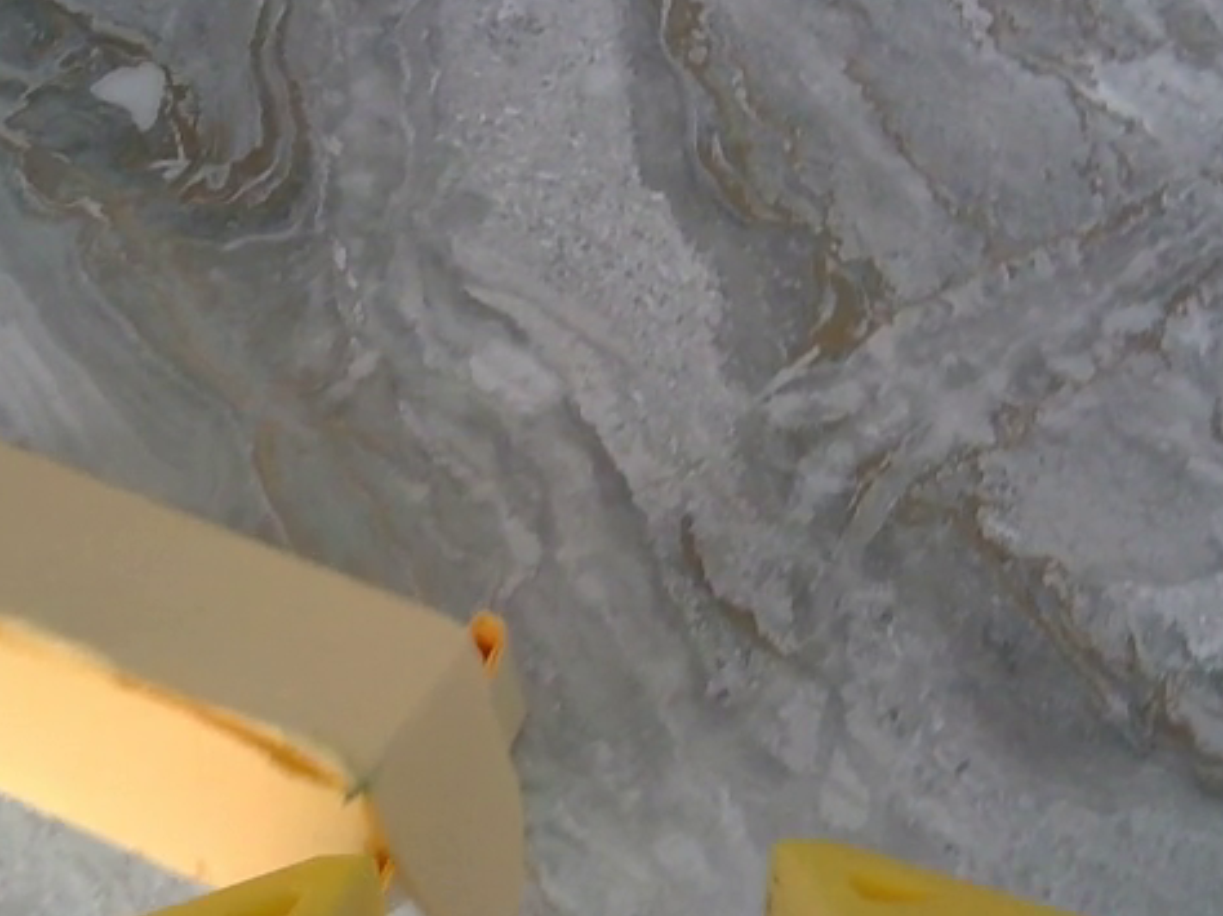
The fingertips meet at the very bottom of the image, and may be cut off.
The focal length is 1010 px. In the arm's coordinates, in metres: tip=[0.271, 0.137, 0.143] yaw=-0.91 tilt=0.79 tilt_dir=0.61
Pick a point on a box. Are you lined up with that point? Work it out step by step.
Box: pixel (45, 630)
Where the gripper would land if it went straight down: (544, 885)
Gap right in the image ≈ -0.059 m
Gap up in the image ≈ 0.029 m
Image right, in the arm's axes = (cos(yaw), sin(yaw)) = (cos(-0.91), sin(-0.91)) = (0.614, -0.790)
Image up, in the arm's axes = (-sin(yaw), cos(yaw)) = (0.790, 0.614)
Move = gap right · image right + gap up · image up = -0.059 · (0.614, -0.790) + 0.029 · (0.790, 0.614) = (-0.013, 0.064) m
Goal = tip + move = (0.271, 0.137) + (-0.013, 0.064) = (0.258, 0.201) m
Distance to move = √((-0.013)² + 0.064²) = 0.065 m
Lined up (within 0.02 m)? 0.065 ≥ 0.02, so no
